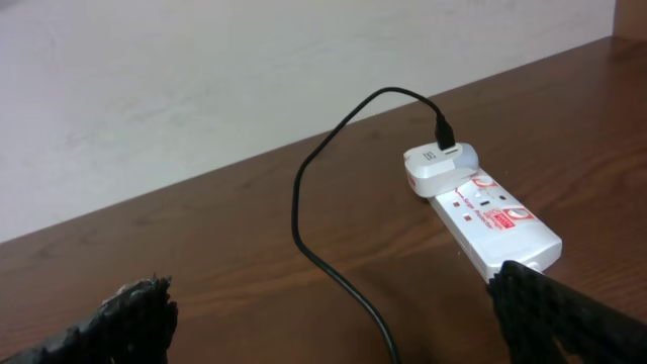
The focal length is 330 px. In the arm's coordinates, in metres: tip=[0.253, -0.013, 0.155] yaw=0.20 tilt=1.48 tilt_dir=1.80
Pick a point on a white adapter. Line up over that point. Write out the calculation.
White adapter: pixel (441, 170)
Spot straight below the gripper: below the picture
Offset right in the picture ≈ 0.090 m
Offset up in the picture ≈ 0.219 m
Picture right, in the arm's axes = (cos(yaw), sin(yaw)) = (cos(0.20), sin(0.20)) = (0.980, 0.199)
Picture up, in the arm's axes = (-sin(yaw), cos(yaw)) = (-0.199, 0.980)
Move = offset right * picture right + offset up * picture up = 0.090 * (0.980, 0.199) + 0.219 * (-0.199, 0.980) = (0.045, 0.233) m
New position = tip + move = (0.253, -0.013) + (0.045, 0.233) = (0.298, 0.220) m
Distance to move = sqrt(0.045^2 + 0.233^2) = 0.237 m
Lined up already (within 0.02 m)? 0.237 >= 0.02, so no
